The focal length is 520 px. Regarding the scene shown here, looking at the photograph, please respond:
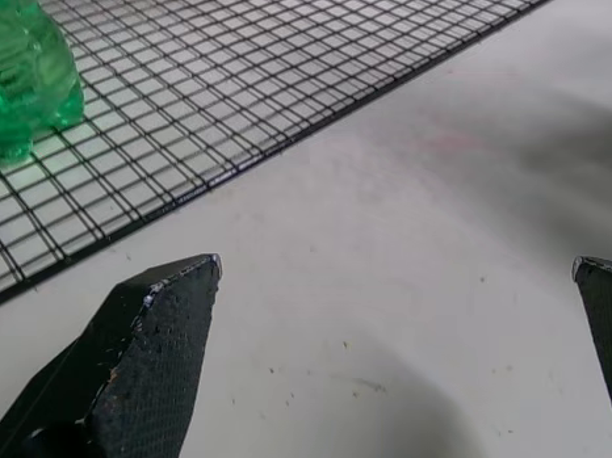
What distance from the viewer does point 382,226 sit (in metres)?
0.168

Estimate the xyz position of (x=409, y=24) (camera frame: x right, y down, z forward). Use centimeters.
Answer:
(5.5, -11.0, 27.4)

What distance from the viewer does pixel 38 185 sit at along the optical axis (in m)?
0.197

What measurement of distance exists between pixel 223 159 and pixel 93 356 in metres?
0.141

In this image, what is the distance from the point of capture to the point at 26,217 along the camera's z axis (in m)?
0.184

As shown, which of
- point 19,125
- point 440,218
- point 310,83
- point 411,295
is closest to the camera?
point 411,295

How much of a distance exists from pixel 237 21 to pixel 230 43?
2.6 centimetres

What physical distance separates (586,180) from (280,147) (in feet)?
0.374

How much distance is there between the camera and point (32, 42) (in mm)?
188

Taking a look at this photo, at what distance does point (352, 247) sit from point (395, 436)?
6.1 cm

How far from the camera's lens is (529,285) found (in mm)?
147

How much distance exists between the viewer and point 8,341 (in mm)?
143

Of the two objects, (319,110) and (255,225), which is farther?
(319,110)

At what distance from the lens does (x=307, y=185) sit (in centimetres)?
18.4

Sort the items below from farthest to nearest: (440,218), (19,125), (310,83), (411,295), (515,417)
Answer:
(310,83) → (19,125) → (440,218) → (411,295) → (515,417)

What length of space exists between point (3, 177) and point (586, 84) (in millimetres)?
245

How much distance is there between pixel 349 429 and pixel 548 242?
0.088m

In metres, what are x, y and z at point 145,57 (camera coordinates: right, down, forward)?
(-0.078, -0.084, 0.259)

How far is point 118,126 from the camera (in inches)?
8.67

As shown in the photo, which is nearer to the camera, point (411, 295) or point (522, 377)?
point (522, 377)

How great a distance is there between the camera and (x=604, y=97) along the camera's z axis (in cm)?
21.7

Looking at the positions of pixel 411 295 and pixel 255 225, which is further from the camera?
pixel 255 225

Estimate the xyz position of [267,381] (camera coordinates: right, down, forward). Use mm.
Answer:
(-10, 38, 132)
